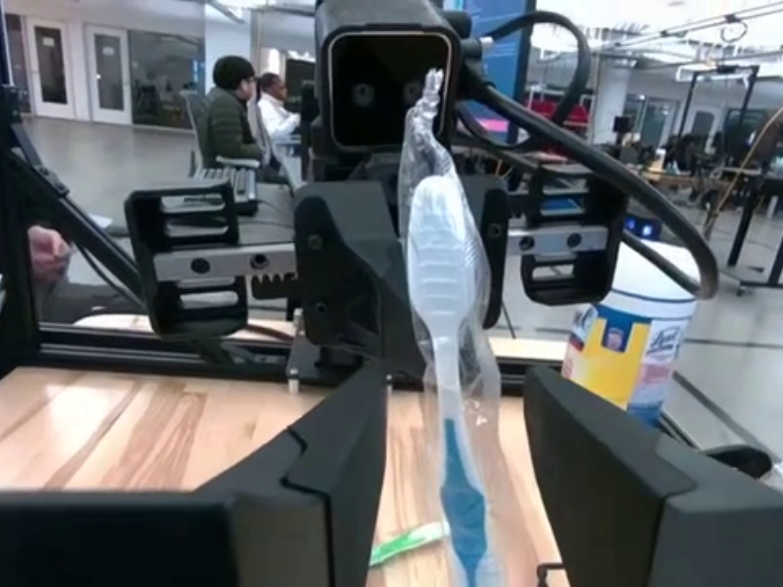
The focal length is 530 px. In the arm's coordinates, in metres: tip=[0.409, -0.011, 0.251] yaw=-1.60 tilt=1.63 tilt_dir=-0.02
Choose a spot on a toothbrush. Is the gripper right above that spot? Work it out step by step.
Toothbrush: pixel (444, 310)
Going straight down, the gripper lands at: (457, 386)
Error right in the picture ≈ -0.005 m
Error up in the picture ≈ 0.005 m
Picture right, in the arm's axes = (cos(yaw), sin(yaw)) = (cos(-1.60), sin(-1.60)) = (-0.029, -1.000)
Picture up, in the arm's axes = (-sin(yaw), cos(yaw)) = (1.000, -0.029)
Move = error right * picture right + error up * picture up = -0.005 * (-0.029, -1.000) + 0.005 * (1.000, -0.029) = (0.005, 0.005) m
Goal = tip + move = (0.409, -0.011) + (0.005, 0.005) = (0.414, -0.006) m
Length of the move = sqrt(0.005^2 + 0.005^2) = 0.007 m
Lined up (within 0.02 m)? 0.007 < 0.02, so yes
